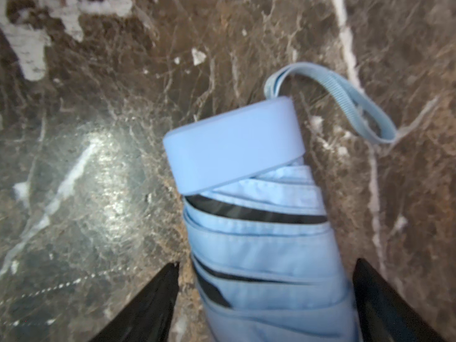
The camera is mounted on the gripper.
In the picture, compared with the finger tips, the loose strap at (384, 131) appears higher.
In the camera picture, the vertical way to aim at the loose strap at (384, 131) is up.
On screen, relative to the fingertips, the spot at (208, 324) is lower.
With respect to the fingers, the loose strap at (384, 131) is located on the right.
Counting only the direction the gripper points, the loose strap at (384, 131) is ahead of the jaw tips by 1.6 inches.
